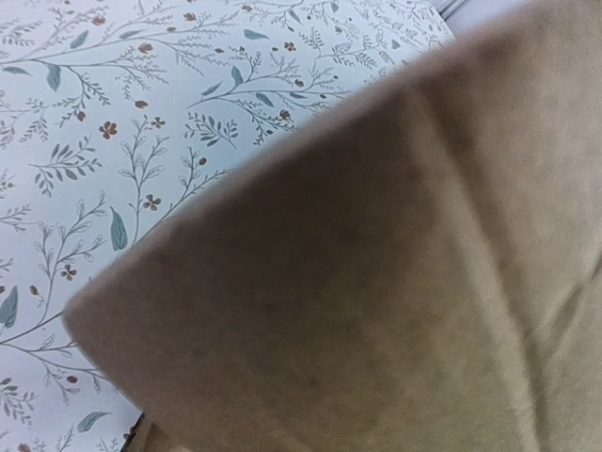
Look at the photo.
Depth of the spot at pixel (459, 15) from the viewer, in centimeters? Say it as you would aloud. Sixty-three centimetres.
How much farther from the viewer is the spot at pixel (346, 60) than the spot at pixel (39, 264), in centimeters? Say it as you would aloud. Twenty-one centimetres.
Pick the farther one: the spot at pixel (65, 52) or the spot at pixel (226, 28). The spot at pixel (226, 28).
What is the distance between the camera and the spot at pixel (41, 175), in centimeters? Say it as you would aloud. Twenty centimetres.
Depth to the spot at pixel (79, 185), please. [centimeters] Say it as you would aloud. Twenty-two centimetres.
